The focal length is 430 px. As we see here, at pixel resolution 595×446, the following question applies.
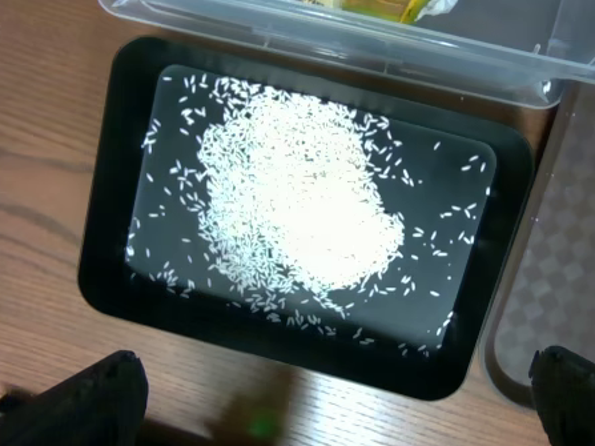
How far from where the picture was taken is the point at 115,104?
29.0 cm

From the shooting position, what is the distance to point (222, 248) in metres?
0.326

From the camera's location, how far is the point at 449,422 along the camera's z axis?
1.065 ft

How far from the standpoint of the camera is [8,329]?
1.208 feet

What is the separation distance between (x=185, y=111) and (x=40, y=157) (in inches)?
4.76

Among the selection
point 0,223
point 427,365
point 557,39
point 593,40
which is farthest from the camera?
point 0,223

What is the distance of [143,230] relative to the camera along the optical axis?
33.4cm

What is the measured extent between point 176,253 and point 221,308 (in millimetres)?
53

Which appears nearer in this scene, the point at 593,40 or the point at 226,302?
the point at 593,40

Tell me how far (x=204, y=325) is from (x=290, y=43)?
0.211 m

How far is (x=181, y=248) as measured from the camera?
33.1 cm

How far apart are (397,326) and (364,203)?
0.096m

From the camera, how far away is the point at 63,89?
330 millimetres

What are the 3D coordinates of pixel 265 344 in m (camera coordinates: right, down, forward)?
(-0.023, 0.088, 0.319)

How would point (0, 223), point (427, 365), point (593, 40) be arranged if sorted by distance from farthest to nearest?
point (0, 223)
point (427, 365)
point (593, 40)

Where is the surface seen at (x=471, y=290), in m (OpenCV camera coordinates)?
(0.124, 0.048, 0.299)

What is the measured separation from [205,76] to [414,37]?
0.533 ft

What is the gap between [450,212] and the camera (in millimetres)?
298

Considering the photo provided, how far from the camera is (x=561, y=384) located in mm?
81

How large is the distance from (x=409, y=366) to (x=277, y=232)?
0.139m

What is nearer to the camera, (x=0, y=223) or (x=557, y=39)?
(x=557, y=39)

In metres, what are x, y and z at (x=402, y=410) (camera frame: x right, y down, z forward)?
(0.082, 0.145, 0.329)
